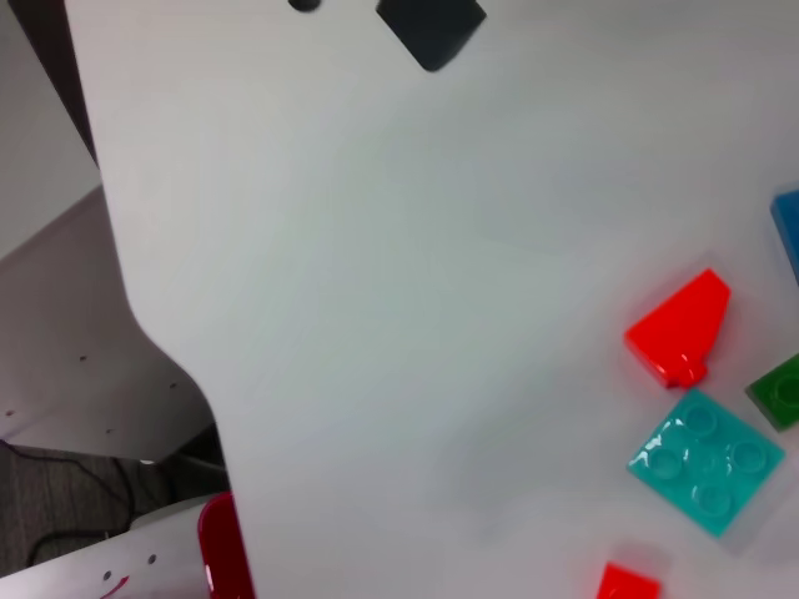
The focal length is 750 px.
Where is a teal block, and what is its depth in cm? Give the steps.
Position in the image: (704, 461)
Edges: (672, 503), (739, 418)
Size in pixels = √((739 - 672)² + (503 - 418)²) = 108 px
Actual size ≈ 3.0 cm
Depth = focal length × actual size / size in pixels = 750 × 3.0 / 108 = 20.8 cm
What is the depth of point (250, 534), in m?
0.251
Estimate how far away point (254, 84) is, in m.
0.297
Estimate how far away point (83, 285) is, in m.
0.643
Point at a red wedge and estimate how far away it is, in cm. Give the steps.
Position in the image: (674, 330)
Edges: (647, 367), (728, 304)
Size in pixels = √((728 - 647)² + (367 - 304)²) = 103 px
Actual size ≈ 2.9 cm
Depth = focal length × actual size / size in pixels = 750 × 2.9 / 103 = 21.1 cm
